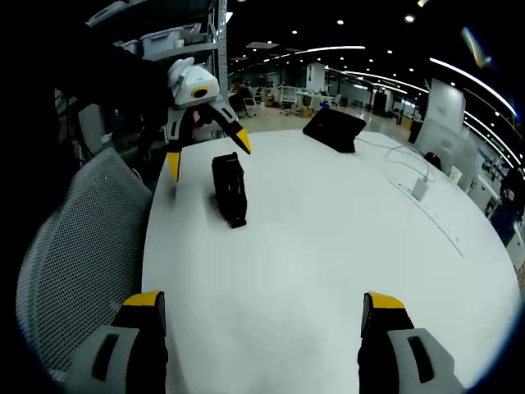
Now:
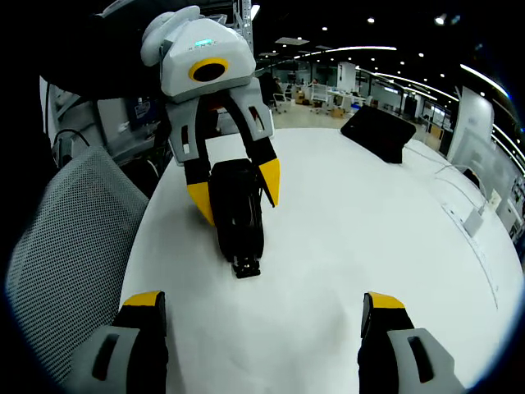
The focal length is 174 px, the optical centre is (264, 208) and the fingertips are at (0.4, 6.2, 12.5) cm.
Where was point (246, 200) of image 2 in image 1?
[238, 176]
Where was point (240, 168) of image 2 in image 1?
[230, 158]
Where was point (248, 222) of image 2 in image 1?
[237, 189]
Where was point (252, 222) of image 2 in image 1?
[239, 190]
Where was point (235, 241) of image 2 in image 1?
[229, 203]
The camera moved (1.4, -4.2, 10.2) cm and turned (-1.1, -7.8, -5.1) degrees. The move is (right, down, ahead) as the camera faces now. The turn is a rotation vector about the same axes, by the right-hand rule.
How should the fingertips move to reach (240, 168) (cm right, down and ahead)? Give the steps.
In image 1: (230, 158)
Lens distortion: small
With the camera's turn undone = (230, 158) rotated by (1.1, 7.8, 5.1) degrees = (259, 153)
Disparity in x = 259 - 240 = 19 px
Pixels from centre = 259 - 264 = -5 px
Depth = (focal length * move right - pixels from centre * move ahead) / disparity = (174 * 1.4 - (-5) * 10.2) / 19 = (243.6 - (-51)) / 19 = 294.6 / 19 = 15.5 cm
Right of the camera = (x - centre x) * depth / focal length = (240 - 264) * 15.5 / 174 = -2.1 cm
Down from the camera = (y - centre y) * depth / focal length = (168 - 208) * 15.5 / 174 = -3.6 cm
Offset = (right, down, depth) - fingertips = (-2.1, -3.6, 15.5) - (0.4, 6.2, 12.5) = (-2.5, -9.8, 3.0) cm
Is that point where the fingertips would close? no
